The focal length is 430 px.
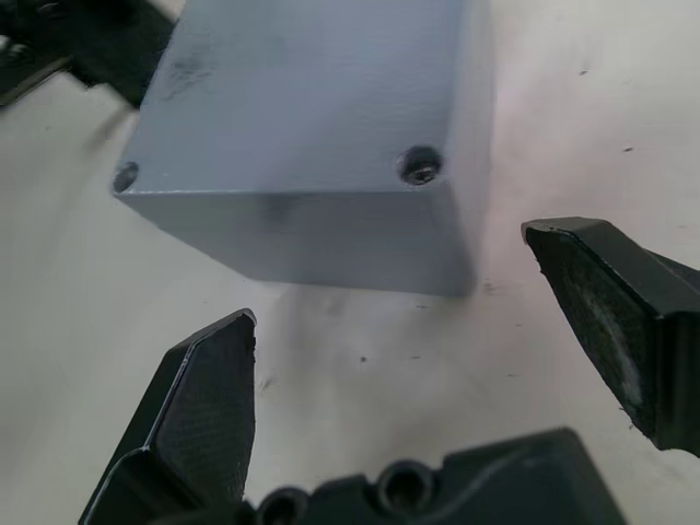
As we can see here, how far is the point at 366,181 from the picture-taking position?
3.34 inches

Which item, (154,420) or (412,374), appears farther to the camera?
(412,374)

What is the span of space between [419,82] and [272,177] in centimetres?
3.5

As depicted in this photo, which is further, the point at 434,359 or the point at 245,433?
the point at 434,359

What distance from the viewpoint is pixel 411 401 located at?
0.12m

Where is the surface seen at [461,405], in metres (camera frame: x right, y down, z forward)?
(0.030, 0.039, 0.113)

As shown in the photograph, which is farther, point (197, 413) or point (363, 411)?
point (363, 411)

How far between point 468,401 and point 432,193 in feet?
0.20

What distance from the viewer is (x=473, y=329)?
0.393 feet

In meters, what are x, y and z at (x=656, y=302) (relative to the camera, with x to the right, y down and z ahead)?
(0.044, 0.006, 0.061)

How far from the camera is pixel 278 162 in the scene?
0.09 metres

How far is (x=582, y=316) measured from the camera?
0.08m

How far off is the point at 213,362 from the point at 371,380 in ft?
0.18

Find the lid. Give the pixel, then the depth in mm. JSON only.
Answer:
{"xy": [306, 93], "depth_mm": 89}

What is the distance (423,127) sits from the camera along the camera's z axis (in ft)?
0.28

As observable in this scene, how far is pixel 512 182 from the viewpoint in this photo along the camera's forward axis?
0.13 metres

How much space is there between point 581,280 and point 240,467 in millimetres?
74

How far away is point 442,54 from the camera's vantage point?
3.30 inches
